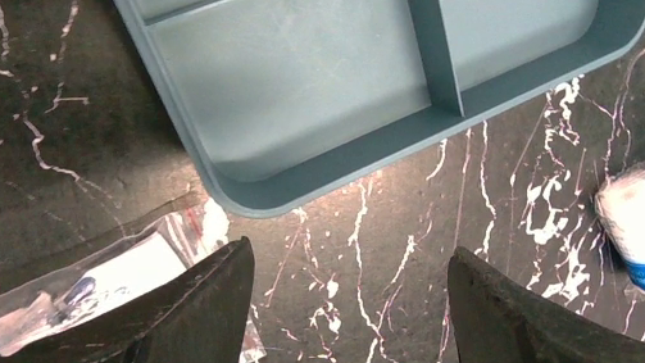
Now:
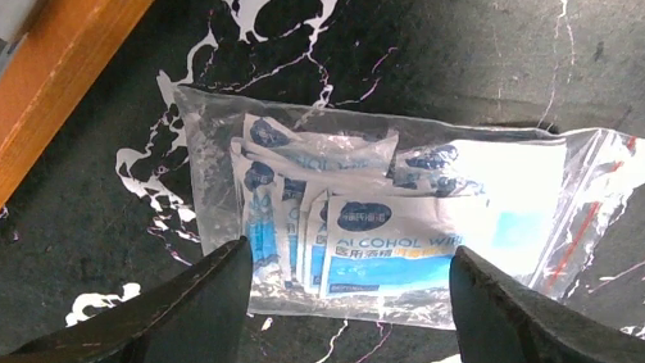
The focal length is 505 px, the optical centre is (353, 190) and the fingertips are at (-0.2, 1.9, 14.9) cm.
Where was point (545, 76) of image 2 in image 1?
[101, 213]
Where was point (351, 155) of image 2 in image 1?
[22, 323]
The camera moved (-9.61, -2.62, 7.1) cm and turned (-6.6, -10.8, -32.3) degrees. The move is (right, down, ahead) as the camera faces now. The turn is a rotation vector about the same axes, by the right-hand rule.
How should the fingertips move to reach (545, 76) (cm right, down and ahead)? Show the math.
In image 1: (101, 213)
Lens distortion: small
With the camera's turn undone = (101, 213) rotated by (6.6, 10.8, 32.3) degrees = (244, 52)
Parallax in x = 244 - 545 = -301 px
Pixels from centre = 244 - 353 = -109 px
Depth = (focal length * move right - pixels from centre * move ahead) / parallax = (505 * (-9.61) - (-109) * 7.1) / (-301) = (-4853.05 - (-773.9)) / (-301) = -4079.15 / (-301) = 13.6 cm
Right of the camera = (x - centre x) * depth / focal length = (545 - 353) * 13.6 / 505 = 5.2 cm
Down from the camera = (y - centre y) * depth / focal length = (76 - 190) * 13.6 / 505 = -3.1 cm
Offset = (right, down, depth) - fingertips = (5.2, -3.1, 13.6) - (-0.2, 1.9, 14.9) = (5.4, -5.0, -1.3) cm
Would closing now pinch that exact spot? no
